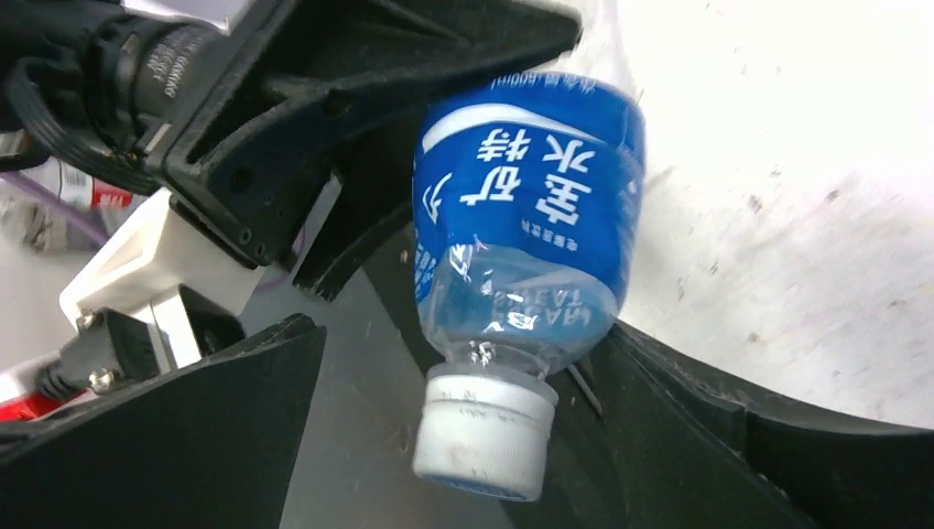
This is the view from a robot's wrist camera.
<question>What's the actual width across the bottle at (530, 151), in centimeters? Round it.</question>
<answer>6 centimeters</answer>
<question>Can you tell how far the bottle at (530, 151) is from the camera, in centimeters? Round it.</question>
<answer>12 centimeters</answer>
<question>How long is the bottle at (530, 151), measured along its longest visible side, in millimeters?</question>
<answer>111 millimeters</answer>
